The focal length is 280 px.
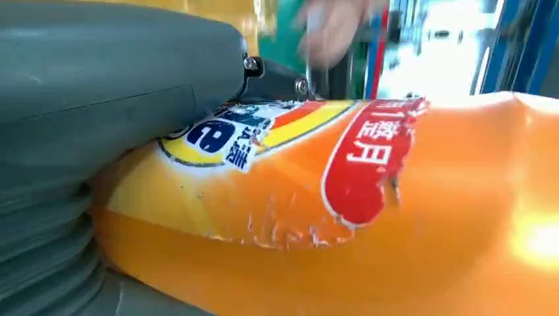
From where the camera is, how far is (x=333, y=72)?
932mm

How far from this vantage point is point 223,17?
0.427 meters

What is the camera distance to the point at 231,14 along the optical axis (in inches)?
17.52
